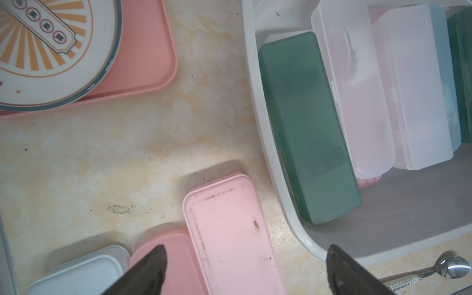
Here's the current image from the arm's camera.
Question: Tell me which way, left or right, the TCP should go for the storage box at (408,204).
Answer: right

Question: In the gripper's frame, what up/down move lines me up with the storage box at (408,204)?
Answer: 0.068 meters down

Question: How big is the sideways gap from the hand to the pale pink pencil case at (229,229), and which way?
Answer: 0.013 meters to the left

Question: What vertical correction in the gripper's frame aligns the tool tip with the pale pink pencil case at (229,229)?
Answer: 0.073 meters down

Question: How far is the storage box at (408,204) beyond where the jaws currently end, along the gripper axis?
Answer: about 0.109 meters

